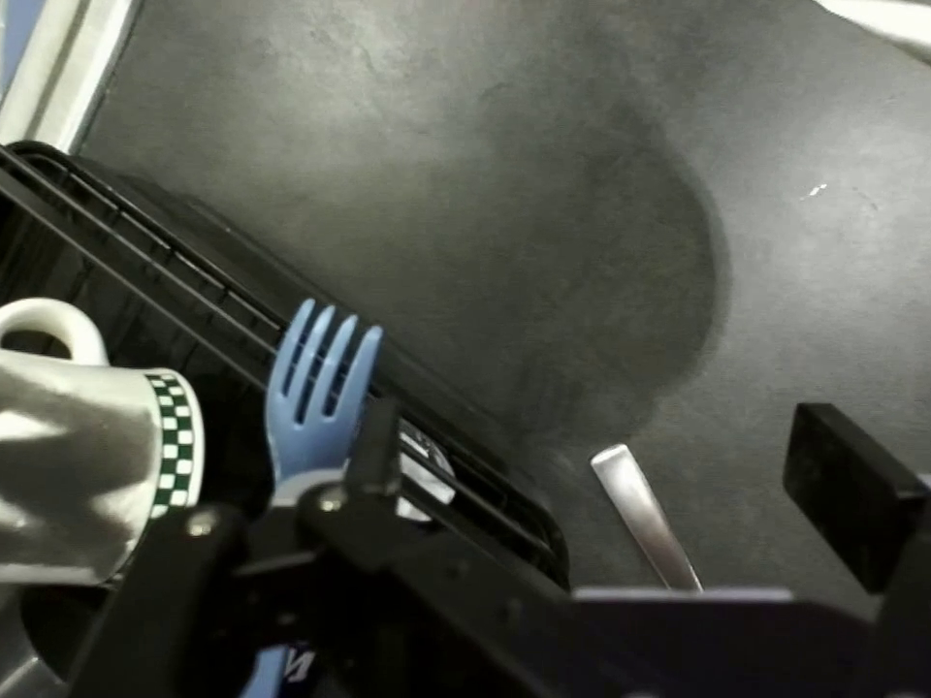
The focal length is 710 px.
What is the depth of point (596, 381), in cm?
30.3
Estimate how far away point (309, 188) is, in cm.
31.8
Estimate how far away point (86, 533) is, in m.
0.233
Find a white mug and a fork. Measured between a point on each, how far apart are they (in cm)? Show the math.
White mug: at (26, 452), depth ≈ 21.7 cm
Fork: at (306, 442), depth ≈ 19.7 cm
Difference across the image ≈ 9.0 cm
Depth difference = 21.7 - 19.7 = 2.0 cm
Straight-line distance = √(difference across the image² + depth difference²) = √(9.0² + 2.0²) = 9.2 cm
